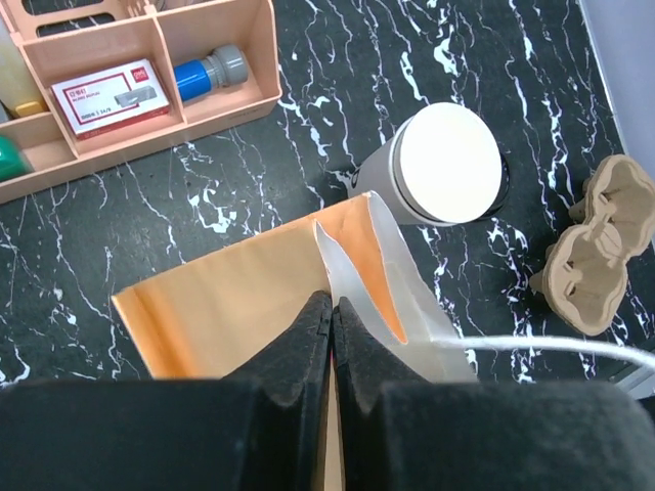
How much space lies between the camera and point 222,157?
15.32 inches

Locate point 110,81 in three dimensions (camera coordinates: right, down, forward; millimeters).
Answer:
(-157, -119, 322)

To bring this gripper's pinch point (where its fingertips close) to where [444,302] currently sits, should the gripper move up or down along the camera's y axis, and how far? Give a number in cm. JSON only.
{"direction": "down", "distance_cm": 4.0}

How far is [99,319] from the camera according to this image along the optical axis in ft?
1.135

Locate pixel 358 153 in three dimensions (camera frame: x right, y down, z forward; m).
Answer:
(0.031, -0.090, 0.436)

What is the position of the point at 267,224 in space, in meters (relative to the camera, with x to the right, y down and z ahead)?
(-0.053, -0.019, 0.398)

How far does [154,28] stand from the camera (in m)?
0.296

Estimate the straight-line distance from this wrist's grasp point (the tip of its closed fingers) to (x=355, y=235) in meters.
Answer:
0.024

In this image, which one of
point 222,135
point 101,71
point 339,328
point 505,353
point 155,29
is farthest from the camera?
point 505,353

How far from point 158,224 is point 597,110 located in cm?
54.9

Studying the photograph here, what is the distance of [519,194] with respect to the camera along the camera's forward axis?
50.5 centimetres

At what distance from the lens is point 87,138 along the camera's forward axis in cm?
32.4

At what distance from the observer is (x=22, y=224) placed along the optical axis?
0.332m

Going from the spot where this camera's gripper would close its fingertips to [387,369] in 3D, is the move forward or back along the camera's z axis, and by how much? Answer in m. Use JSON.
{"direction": "back", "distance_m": 0.066}

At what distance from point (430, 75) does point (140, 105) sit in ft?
0.979

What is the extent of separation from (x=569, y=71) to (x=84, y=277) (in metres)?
0.589

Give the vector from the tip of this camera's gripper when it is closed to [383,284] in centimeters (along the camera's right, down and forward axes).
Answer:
(1.8, -0.6, 0.3)

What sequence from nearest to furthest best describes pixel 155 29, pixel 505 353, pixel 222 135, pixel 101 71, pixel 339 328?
pixel 339 328
pixel 155 29
pixel 101 71
pixel 222 135
pixel 505 353

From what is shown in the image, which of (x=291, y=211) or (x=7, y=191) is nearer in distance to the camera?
(x=7, y=191)

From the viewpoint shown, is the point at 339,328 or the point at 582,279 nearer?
the point at 339,328

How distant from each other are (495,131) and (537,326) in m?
0.230

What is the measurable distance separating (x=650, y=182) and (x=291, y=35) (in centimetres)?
44.8

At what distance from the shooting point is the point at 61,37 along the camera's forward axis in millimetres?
274

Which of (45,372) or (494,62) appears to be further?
(494,62)

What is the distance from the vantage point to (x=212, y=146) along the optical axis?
1.269 feet

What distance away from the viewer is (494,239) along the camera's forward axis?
0.488 metres

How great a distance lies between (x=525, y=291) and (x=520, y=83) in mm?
246
